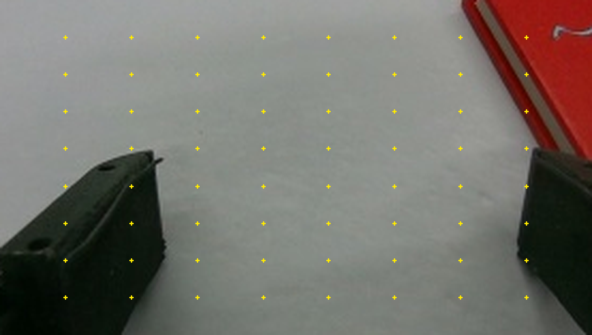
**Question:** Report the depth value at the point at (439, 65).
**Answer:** It's roughly 124 mm from the lens.

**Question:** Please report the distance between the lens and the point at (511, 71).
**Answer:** 118 mm, roughly.

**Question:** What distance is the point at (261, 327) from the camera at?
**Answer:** I'd say 95 mm.

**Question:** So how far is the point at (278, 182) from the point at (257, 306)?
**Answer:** Roughly 28 mm in a straight line.

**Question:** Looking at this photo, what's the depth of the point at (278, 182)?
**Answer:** Estimated at 109 mm.

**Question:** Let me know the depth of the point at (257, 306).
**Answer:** Roughly 97 mm from the viewpoint.

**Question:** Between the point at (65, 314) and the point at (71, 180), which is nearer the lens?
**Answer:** The point at (65, 314) is the nearer one.

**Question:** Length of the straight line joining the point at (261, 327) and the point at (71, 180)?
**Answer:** About 57 mm, straight-line.

